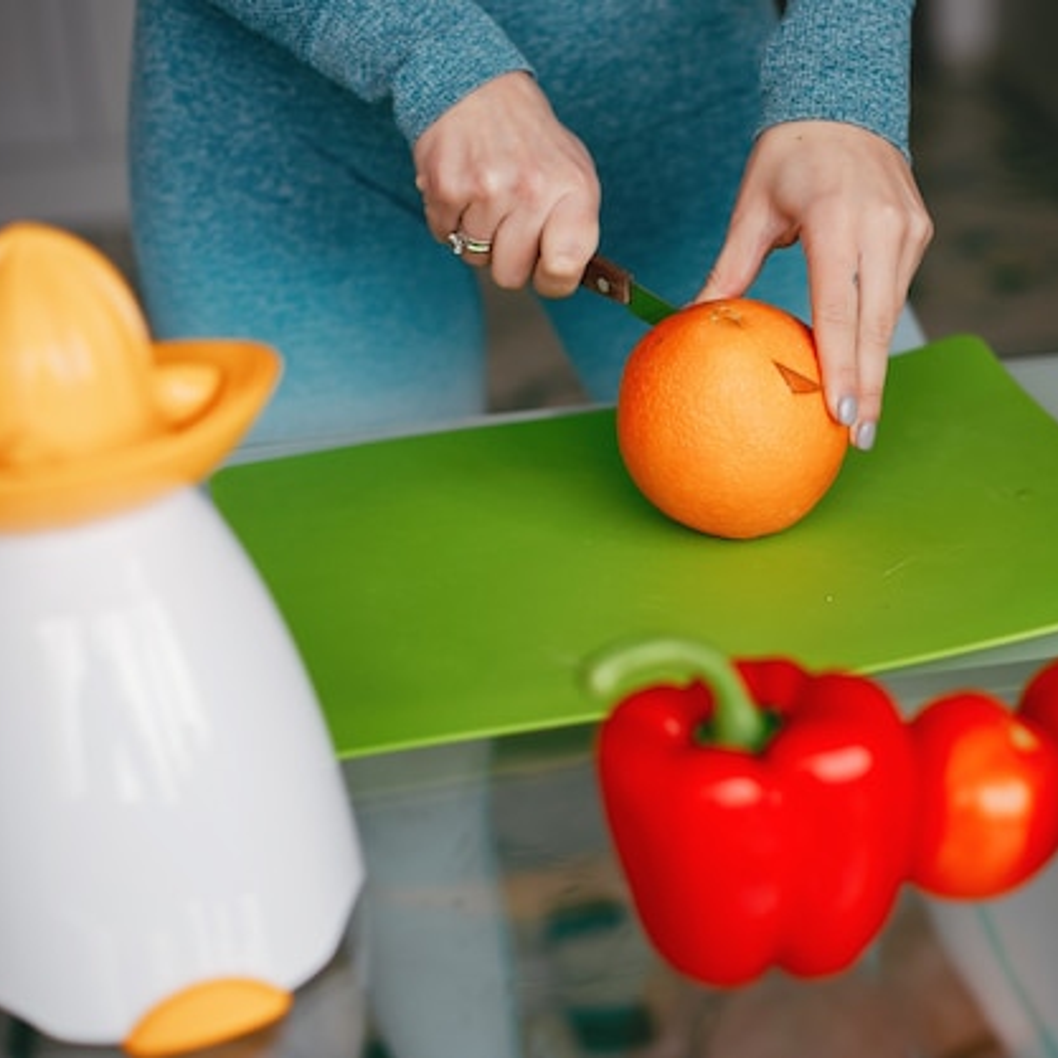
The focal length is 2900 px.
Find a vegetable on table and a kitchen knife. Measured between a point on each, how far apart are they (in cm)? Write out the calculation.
Vegetable on table: at (752, 808), depth: about 88.5 cm
Kitchen knife: at (625, 290), depth: about 124.0 cm
Gap in the image plane: about 19.4 cm
Depth gap = 124.0 - 88.5 = 35.5 cm
Total distance = sqrt(gap in the image plane^2 + depth gap^2) = sqrt(19.4^2 + 35.5^2) = 40.5 cm
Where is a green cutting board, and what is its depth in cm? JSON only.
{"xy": [600, 567], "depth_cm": 116.0}
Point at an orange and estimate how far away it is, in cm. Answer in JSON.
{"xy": [729, 419], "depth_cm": 113.5}
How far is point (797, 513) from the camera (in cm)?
116.9
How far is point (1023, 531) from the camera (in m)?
1.179
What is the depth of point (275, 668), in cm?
88.3
